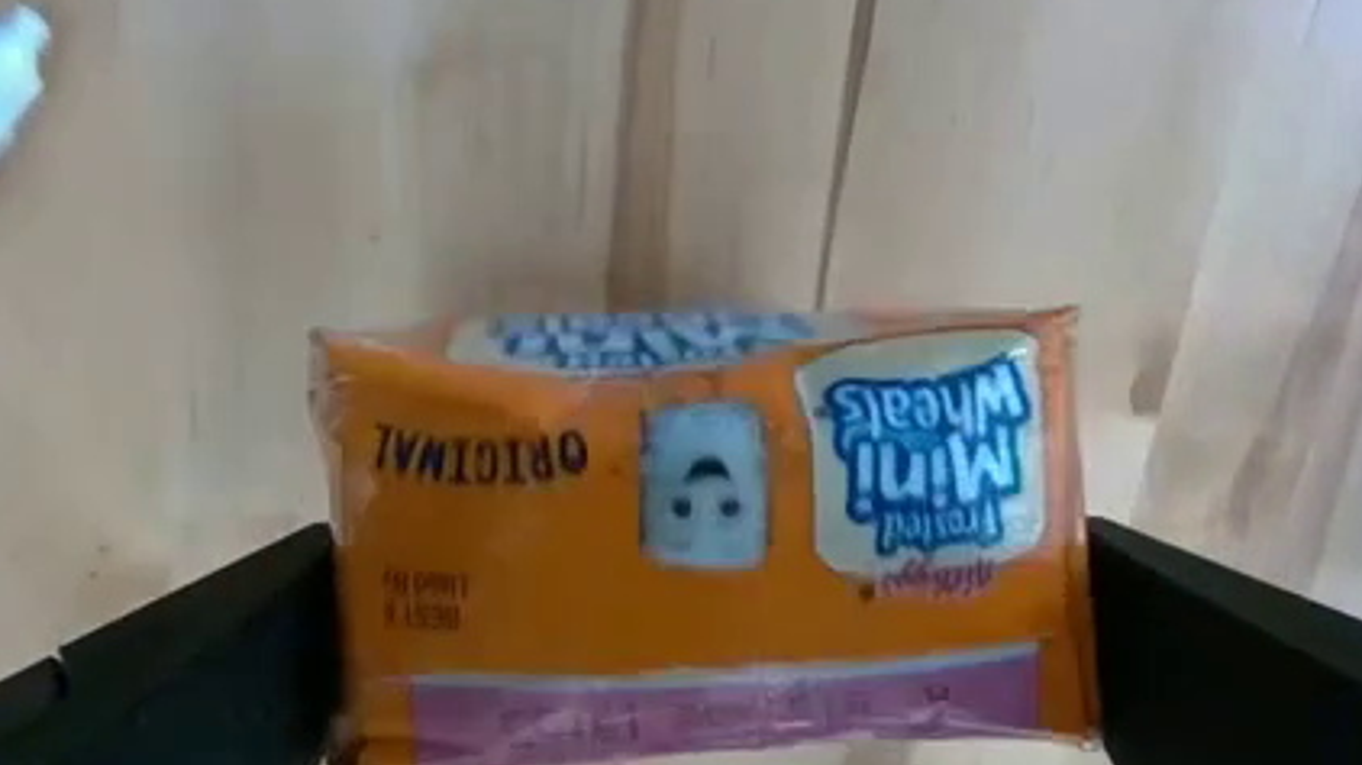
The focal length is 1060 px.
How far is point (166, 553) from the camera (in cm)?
21.3
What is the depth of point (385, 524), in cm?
8.9
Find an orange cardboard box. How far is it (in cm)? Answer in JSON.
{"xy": [705, 582], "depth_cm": 9.0}
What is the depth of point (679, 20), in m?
0.192
